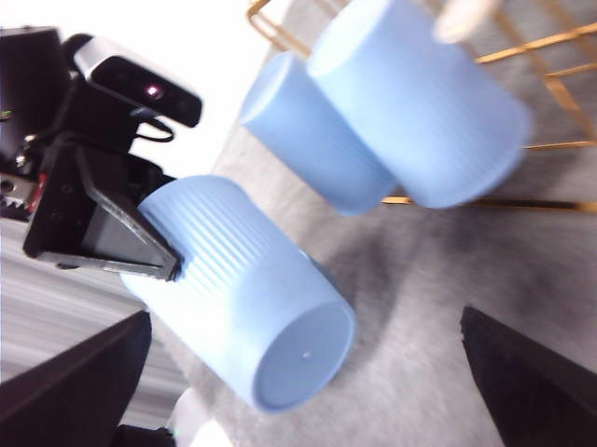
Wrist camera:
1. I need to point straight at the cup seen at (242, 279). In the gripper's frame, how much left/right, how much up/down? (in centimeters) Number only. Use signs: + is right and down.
-3, 3
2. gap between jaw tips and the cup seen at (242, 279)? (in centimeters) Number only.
10
